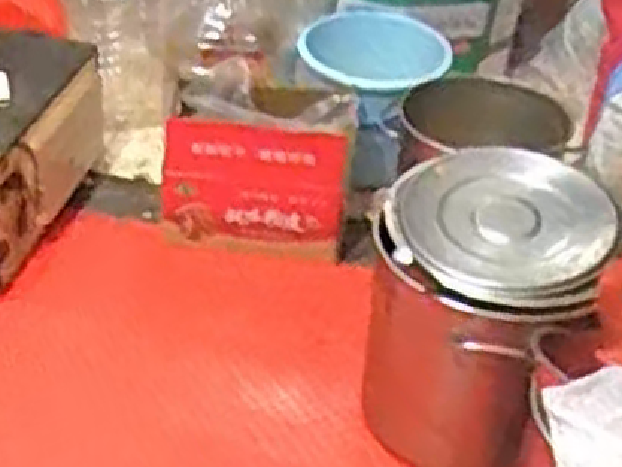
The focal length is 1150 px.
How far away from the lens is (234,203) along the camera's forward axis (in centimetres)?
209.8

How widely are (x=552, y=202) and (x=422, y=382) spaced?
31.2 centimetres

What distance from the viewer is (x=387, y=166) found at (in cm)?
211.2

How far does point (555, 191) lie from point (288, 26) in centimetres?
81.6

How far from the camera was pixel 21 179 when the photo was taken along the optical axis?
6.608ft

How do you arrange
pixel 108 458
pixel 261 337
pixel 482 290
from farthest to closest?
pixel 261 337 → pixel 108 458 → pixel 482 290

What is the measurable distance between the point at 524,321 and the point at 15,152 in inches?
35.67

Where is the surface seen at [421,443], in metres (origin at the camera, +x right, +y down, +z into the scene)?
(0.157, 0.308, 1.778)

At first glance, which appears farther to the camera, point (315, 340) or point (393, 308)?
point (315, 340)

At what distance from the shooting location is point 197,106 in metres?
2.081

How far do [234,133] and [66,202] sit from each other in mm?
366

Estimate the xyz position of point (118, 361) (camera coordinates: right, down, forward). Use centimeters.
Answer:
(-32.8, 22.0, 196.1)

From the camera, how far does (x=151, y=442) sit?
6.121 ft

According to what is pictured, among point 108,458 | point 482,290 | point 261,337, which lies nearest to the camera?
point 482,290

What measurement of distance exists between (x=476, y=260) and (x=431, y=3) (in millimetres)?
860

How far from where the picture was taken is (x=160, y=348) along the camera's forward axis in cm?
201.5

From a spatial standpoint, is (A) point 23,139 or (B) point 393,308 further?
(A) point 23,139

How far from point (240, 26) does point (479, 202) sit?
0.727 meters

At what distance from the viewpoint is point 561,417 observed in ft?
4.133

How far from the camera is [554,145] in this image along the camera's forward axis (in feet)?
7.079

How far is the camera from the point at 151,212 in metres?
2.209

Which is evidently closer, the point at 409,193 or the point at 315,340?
the point at 409,193

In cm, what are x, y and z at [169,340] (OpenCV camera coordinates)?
(-24.8, 18.8, 201.9)
